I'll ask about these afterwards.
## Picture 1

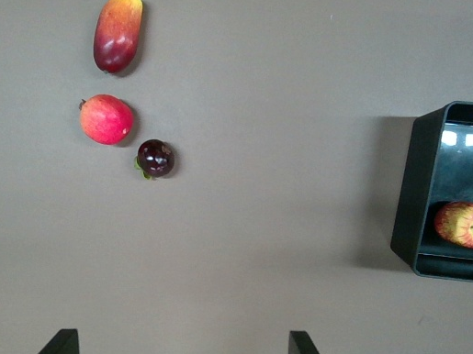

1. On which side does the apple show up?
right
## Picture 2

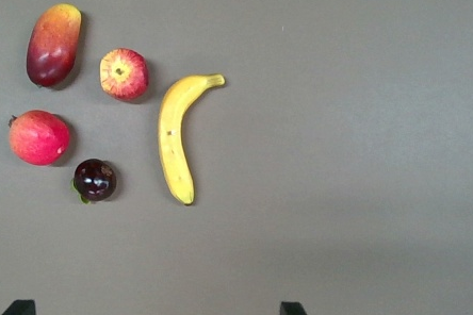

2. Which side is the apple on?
left
